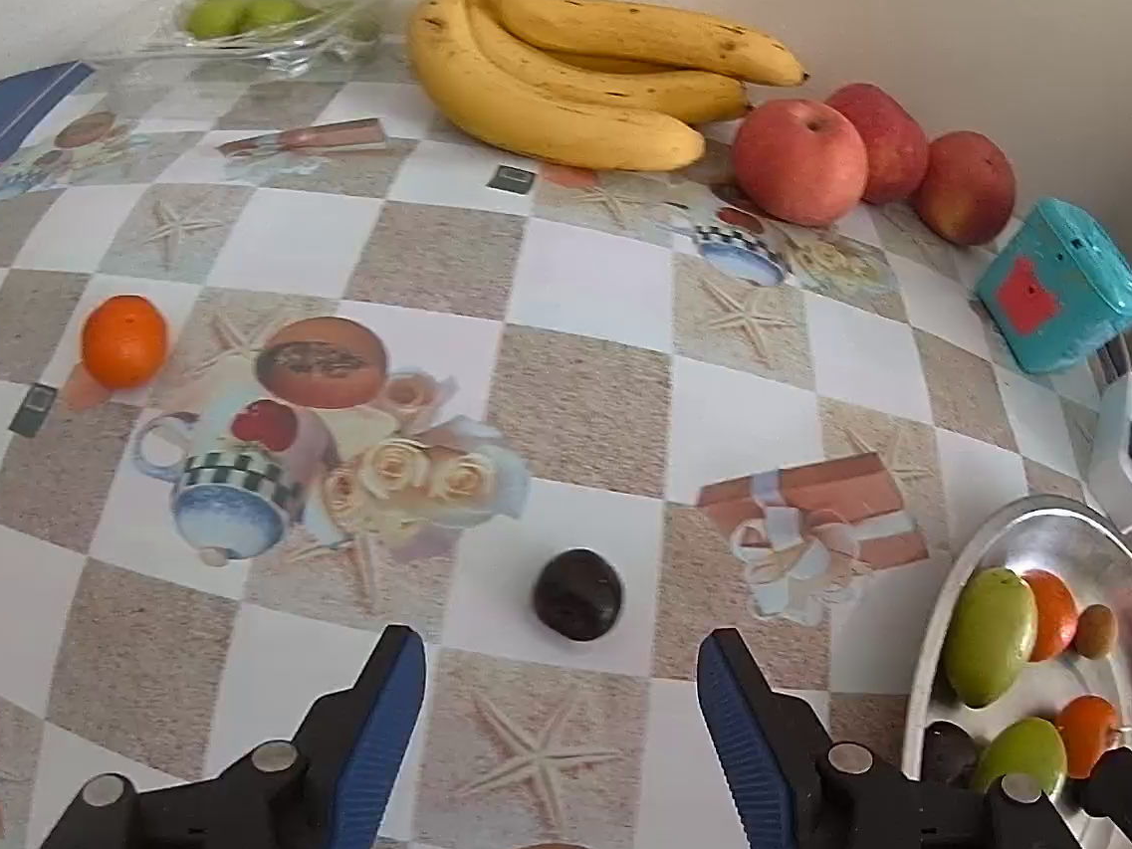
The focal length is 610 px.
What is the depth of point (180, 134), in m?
0.27
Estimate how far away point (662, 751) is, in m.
0.17
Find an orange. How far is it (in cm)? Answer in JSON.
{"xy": [123, 340], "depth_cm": 18.1}
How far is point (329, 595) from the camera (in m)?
0.18
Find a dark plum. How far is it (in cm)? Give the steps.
Position in the image: (576, 593)
Opposite edges: (539, 574), (620, 615)
Size in pixels = √((620 − 539)² + (615 − 574)²) = 91 px
True size ≈ 2.7 cm
Distance = focal length × true size ÷ size in pixels = 610 × 2.7 ÷ 91 = 18.1 cm
